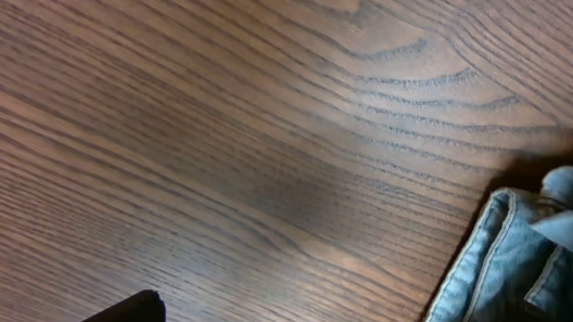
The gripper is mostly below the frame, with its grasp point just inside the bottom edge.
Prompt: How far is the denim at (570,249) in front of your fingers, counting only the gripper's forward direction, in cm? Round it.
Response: 10 centimeters

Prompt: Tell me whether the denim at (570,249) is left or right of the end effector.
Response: right

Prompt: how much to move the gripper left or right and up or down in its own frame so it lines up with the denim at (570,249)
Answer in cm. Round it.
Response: right 14 centimeters, down 5 centimeters

